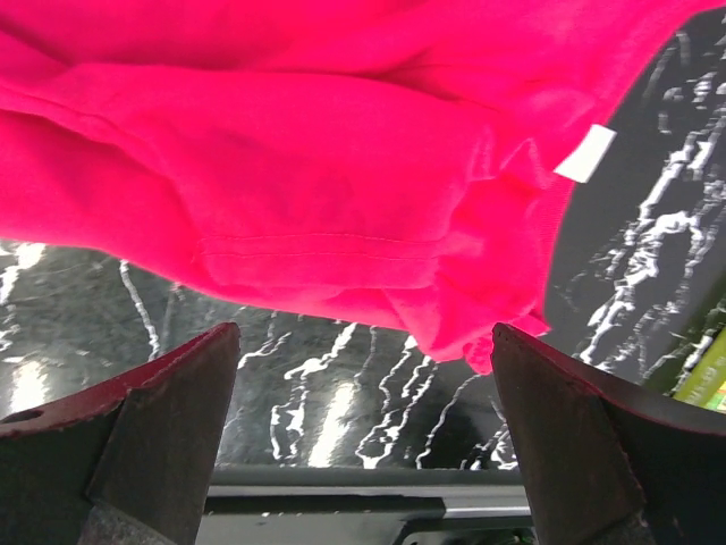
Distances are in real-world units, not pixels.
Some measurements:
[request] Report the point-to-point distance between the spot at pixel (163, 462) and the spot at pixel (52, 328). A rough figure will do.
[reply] 14 centimeters
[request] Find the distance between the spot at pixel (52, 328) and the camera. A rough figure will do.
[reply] 19 centimeters
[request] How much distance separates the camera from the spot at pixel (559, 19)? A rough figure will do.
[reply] 17 centimeters
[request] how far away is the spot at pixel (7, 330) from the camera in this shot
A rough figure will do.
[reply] 19 centimeters
